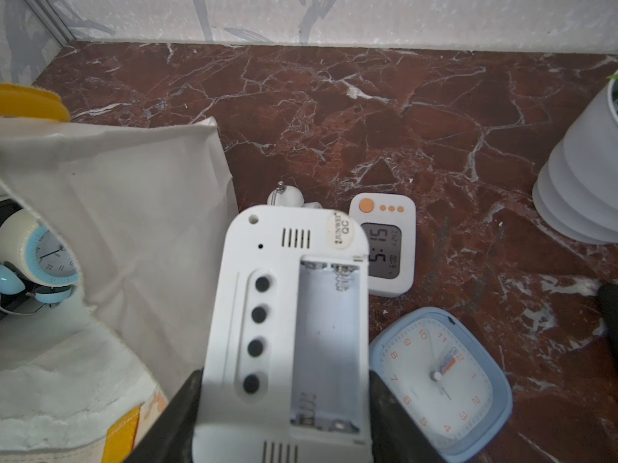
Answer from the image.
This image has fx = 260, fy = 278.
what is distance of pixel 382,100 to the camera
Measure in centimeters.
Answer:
40.2 cm.
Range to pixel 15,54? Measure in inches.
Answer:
19.6 in.
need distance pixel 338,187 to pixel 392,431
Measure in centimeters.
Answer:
29.4 cm.
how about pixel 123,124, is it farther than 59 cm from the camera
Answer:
No.
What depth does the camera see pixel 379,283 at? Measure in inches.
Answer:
10.0 in.
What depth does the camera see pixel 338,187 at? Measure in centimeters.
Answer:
34.5 cm.
